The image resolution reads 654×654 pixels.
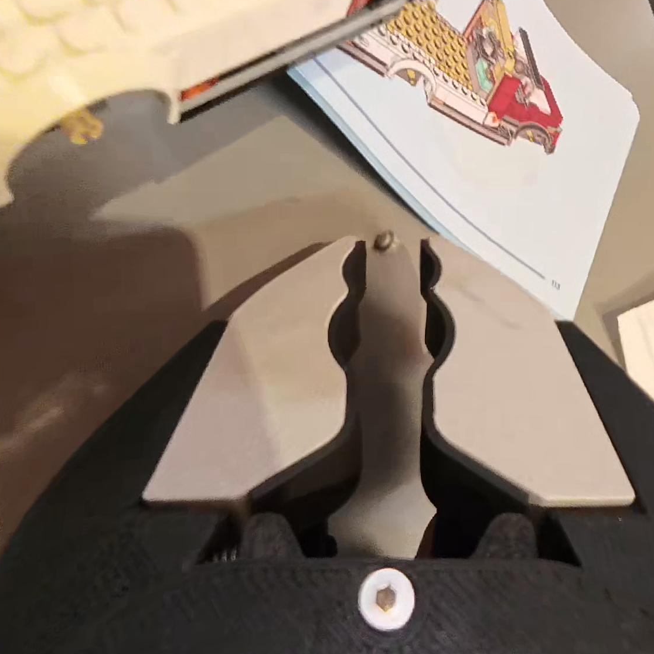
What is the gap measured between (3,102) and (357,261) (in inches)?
3.10

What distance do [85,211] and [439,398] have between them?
111 millimetres

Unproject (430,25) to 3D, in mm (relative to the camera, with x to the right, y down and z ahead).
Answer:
(38, -108, 153)

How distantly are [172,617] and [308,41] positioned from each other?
0.319 feet

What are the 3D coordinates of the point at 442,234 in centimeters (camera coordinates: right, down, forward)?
(4.3, -3.4, 16.3)

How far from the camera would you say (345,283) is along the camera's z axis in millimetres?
107

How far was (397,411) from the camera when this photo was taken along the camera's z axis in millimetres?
151

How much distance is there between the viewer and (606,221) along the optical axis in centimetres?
18.6

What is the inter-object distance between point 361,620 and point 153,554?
0.027 meters

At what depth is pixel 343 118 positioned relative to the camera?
0.137 m

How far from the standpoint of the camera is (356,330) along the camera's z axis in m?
0.109

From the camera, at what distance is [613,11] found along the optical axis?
8.30 inches

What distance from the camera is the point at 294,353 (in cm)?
9.1

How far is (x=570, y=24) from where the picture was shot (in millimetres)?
200

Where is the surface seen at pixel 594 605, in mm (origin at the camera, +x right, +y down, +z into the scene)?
(28, 29, 49)

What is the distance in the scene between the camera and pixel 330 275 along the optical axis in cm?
10.9
